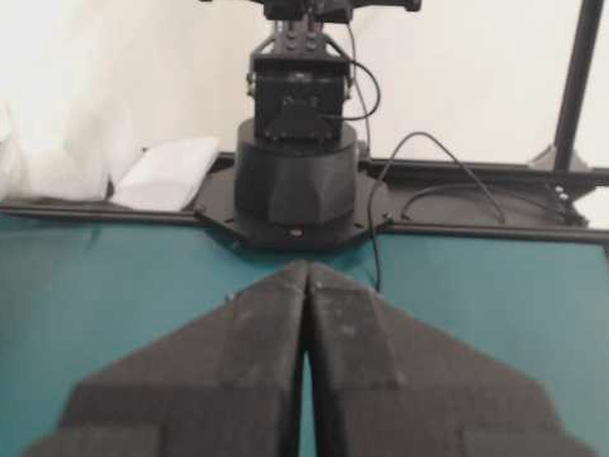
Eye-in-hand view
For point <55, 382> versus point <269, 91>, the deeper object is point <269, 91>.
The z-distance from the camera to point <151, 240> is 80 cm.
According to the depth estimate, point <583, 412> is 61 cm from the camera.
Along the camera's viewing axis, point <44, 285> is 73 cm out.
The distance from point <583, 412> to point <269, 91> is 40 cm.
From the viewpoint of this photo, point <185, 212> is 84 cm away.
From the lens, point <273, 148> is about 78 cm away.
